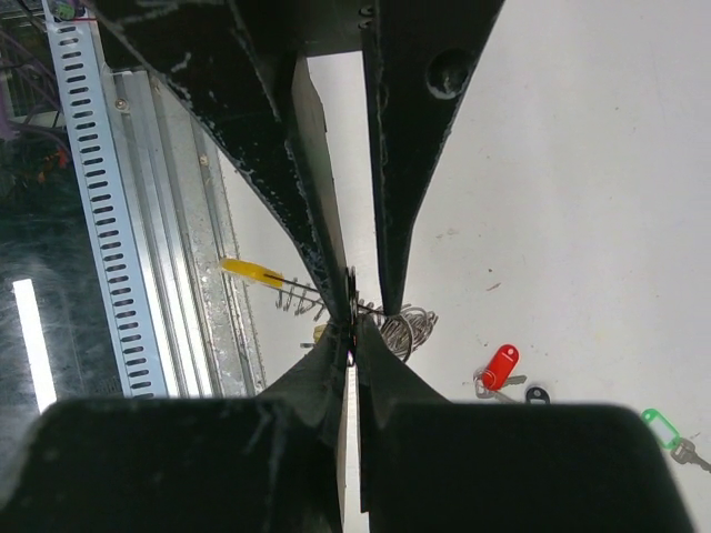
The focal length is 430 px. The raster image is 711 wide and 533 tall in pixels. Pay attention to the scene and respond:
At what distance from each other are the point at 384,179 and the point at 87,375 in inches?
15.97

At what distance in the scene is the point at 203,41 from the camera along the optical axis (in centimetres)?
6.5

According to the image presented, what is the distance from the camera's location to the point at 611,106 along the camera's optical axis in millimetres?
432

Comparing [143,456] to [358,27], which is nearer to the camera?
[143,456]

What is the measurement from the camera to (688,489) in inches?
17.36

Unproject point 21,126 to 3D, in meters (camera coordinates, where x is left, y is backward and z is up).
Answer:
(0.301, -0.383, 0.129)

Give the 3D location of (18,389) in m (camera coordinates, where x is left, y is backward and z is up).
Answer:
(0.304, -0.383, -0.107)

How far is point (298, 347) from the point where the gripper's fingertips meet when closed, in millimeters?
266

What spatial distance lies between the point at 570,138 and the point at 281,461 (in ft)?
1.56

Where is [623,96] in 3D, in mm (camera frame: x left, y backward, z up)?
(-270, -433, 176)

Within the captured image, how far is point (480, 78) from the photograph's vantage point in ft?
1.38

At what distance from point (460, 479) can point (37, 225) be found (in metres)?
0.46

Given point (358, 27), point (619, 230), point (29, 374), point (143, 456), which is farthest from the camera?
point (619, 230)

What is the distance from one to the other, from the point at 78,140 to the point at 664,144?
1.870 feet

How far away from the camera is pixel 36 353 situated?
0.38 metres

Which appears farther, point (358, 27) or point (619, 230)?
point (619, 230)

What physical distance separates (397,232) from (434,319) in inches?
12.74

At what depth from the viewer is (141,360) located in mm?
393

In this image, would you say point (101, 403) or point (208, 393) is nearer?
point (101, 403)

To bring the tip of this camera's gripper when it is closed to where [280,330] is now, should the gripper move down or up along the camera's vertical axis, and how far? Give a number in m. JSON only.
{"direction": "down", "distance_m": 0.039}

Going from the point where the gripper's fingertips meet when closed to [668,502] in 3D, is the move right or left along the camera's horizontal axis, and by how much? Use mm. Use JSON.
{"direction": "right", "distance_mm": 23}

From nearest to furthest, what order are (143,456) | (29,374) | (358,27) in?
(143,456)
(358,27)
(29,374)

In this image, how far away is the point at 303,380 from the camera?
0.09 metres

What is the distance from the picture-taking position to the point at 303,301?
405 mm

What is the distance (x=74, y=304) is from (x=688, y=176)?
61.2 cm

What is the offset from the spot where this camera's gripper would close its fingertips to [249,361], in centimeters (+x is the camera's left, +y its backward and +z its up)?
(9.9, -25.2, -6.8)

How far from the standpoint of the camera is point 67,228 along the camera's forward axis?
15.23 inches
